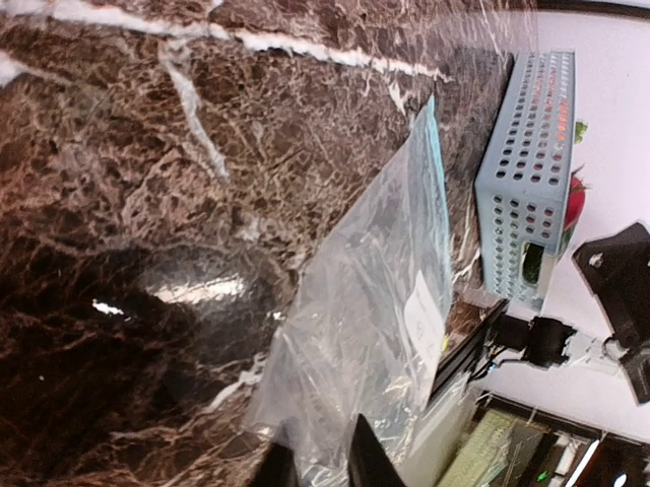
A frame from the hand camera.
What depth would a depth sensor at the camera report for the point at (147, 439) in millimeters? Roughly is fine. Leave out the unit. 88
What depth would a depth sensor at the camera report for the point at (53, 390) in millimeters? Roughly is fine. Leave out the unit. 64
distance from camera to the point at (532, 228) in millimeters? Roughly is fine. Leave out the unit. 260
